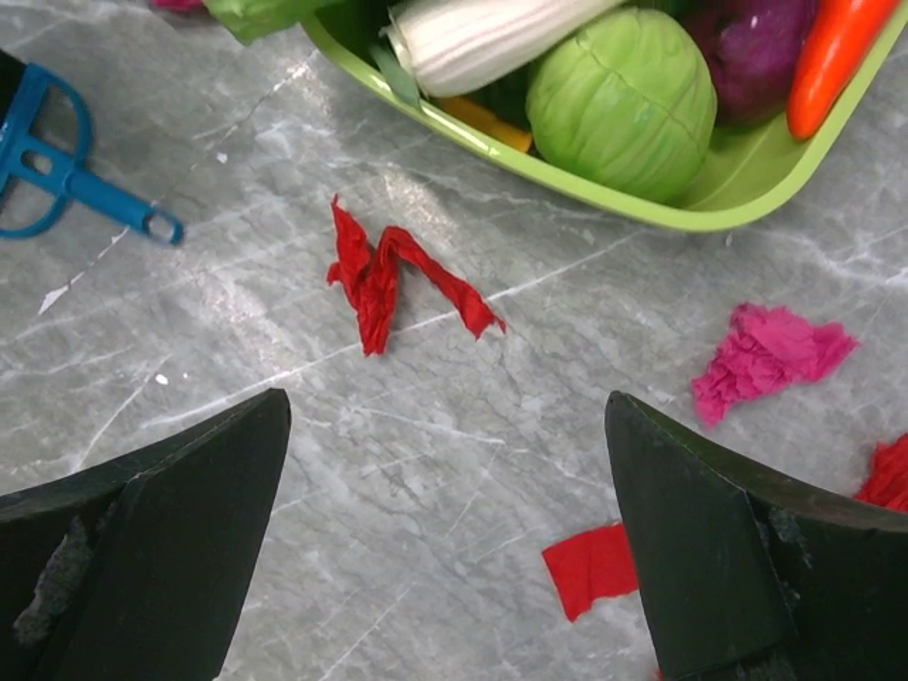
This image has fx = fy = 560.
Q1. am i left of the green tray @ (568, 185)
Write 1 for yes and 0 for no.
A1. 1

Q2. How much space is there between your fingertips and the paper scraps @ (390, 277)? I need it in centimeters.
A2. 17.9 centimeters

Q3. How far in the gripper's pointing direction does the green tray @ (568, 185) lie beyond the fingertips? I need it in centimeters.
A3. 13.8 centimeters

